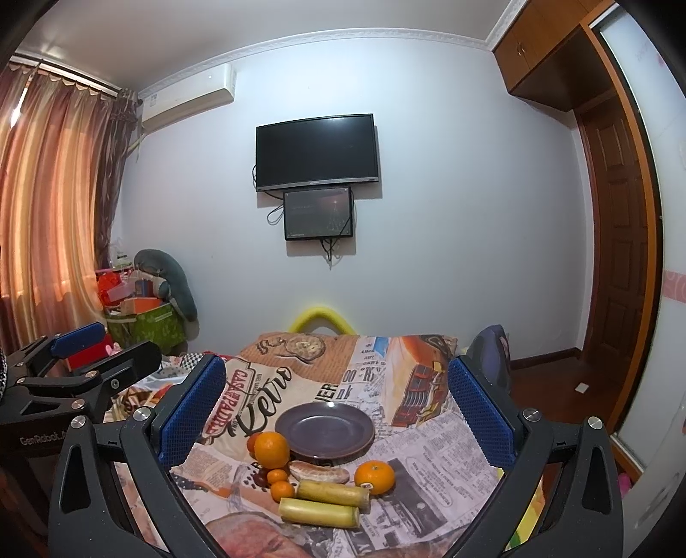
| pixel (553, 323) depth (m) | 1.48 |
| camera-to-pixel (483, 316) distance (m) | 1.52 |
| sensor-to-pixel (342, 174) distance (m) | 1.41 |
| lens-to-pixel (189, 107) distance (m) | 1.41 |
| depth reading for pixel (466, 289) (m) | 1.51 |
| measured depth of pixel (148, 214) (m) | 1.63 |
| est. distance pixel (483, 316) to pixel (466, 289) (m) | 0.23 |
